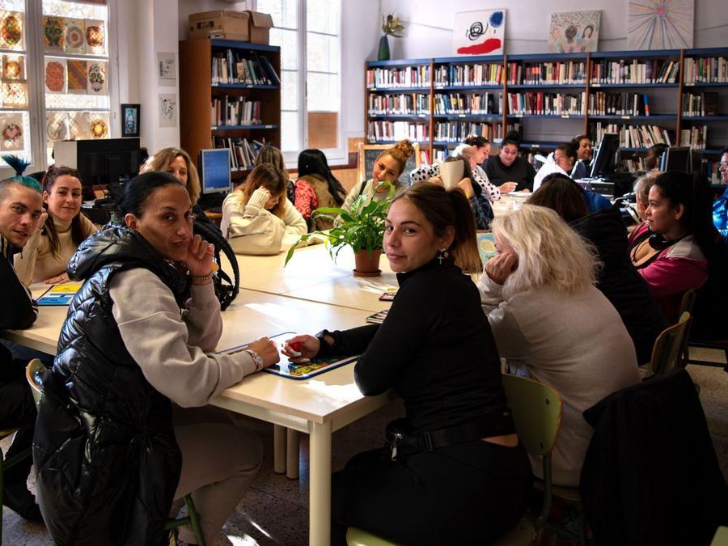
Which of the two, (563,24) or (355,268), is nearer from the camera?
(355,268)

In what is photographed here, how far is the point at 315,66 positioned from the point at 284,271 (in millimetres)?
6211

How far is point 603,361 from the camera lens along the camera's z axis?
225 centimetres

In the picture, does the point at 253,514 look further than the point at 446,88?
No

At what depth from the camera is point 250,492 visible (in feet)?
10.1

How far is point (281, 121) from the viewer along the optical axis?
8.51 m

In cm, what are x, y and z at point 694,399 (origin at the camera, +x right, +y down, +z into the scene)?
(88, 34, 219)

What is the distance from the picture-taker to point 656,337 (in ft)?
9.61

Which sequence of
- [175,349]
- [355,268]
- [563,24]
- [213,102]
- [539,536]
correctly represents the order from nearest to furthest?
[175,349], [539,536], [355,268], [213,102], [563,24]

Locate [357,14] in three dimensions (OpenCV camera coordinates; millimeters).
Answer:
(-84, -3110, 9753)

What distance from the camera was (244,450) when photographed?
2275 mm

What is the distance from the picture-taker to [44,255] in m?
3.31

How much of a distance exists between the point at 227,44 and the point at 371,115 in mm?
3087

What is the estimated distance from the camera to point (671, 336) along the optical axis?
2.60m

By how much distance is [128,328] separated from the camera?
6.10ft

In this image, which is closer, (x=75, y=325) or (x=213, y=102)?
(x=75, y=325)

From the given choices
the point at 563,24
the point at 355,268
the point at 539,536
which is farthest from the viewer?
the point at 563,24

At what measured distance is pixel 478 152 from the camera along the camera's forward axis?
25.3 feet

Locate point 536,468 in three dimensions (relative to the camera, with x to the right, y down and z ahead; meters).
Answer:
(0.48, 0.54, 2.27)

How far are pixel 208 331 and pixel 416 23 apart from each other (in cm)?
846

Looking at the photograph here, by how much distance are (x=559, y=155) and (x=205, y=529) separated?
5.83 m

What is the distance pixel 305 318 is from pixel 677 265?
1.69m

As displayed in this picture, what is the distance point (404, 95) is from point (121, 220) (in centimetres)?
814
